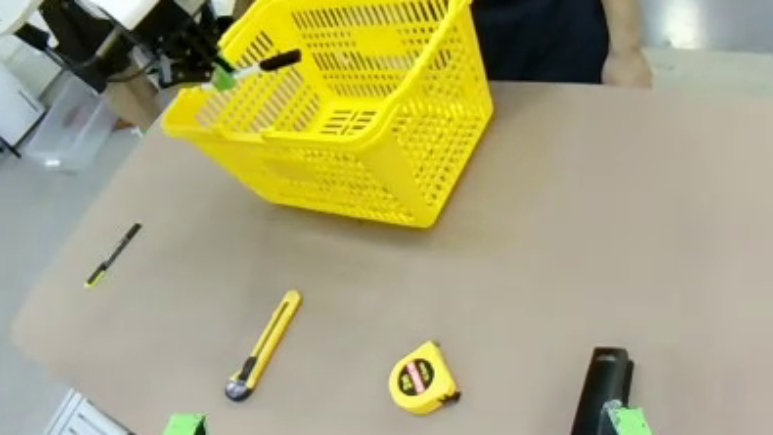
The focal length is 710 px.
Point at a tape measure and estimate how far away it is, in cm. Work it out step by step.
Position in the image: (421, 383)
Endpoints: (393, 393), (446, 369)
Span in the image = sqrt((446 - 393)^2 + (393 - 369)^2) = 58 px
Physical span ≈ 5.6 cm
Distance from the camera = focal length * physical span / span in the image = 710 * 5.6 / 58 = 68.6 cm
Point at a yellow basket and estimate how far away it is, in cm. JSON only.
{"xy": [368, 142], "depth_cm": 64.2}
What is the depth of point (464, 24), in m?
0.730
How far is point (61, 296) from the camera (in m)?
1.062
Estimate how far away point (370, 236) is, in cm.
83.4
